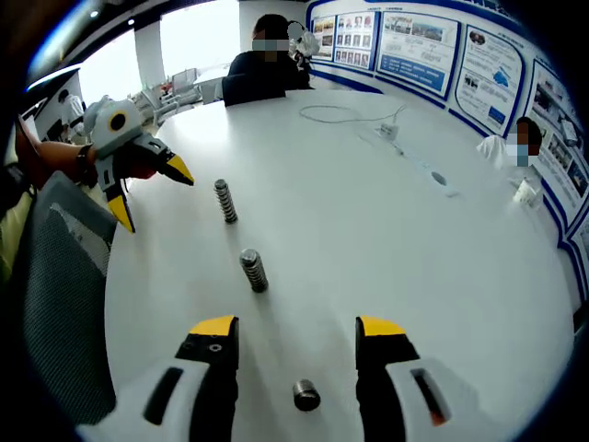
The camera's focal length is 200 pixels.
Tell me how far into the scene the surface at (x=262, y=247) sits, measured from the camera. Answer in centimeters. 20.6cm
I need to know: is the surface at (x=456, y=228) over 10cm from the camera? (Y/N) Y
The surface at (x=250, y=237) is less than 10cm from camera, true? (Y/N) N
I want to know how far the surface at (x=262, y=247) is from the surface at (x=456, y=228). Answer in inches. 11.3in
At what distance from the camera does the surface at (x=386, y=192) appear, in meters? 0.270m
